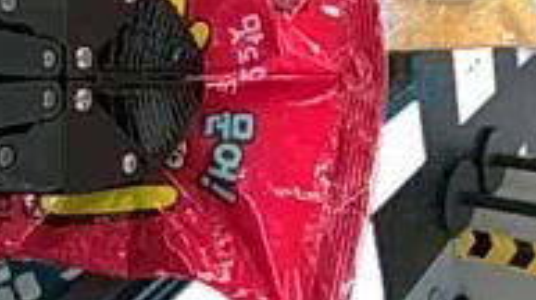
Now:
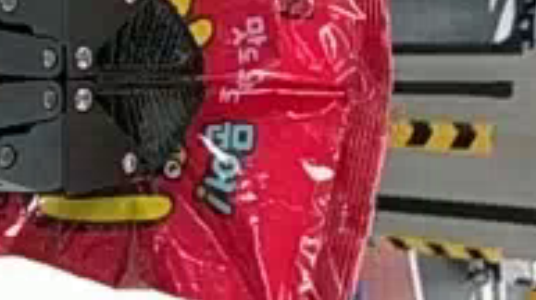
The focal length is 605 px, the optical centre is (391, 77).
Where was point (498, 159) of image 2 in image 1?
out of view
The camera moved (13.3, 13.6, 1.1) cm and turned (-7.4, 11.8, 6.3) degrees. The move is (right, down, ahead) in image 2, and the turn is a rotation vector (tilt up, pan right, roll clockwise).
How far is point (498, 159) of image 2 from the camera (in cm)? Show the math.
In image 1: out of view, so can't triangulate
Depth ≈ 251.1 cm
